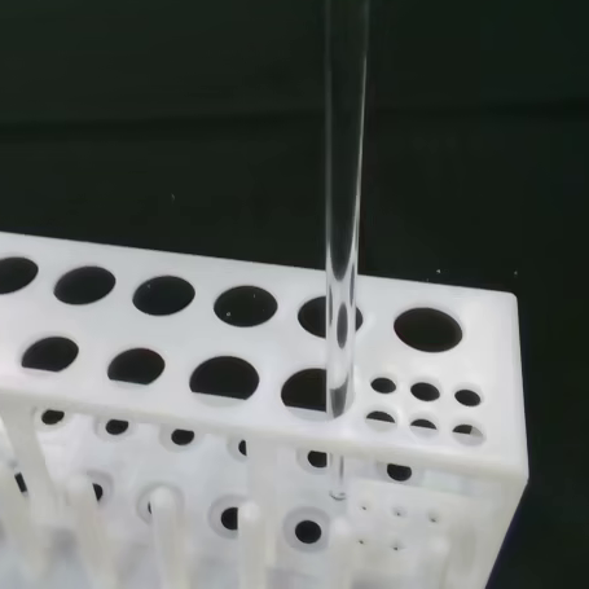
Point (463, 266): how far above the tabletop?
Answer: Point (463, 266) is 0.0 inches above the tabletop.
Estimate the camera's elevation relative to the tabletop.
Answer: The lens's height over the tabletop is 11.0 inches.
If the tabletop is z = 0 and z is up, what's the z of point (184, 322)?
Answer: Relative to the tabletop, the height of point (184, 322) is 3.5 inches.
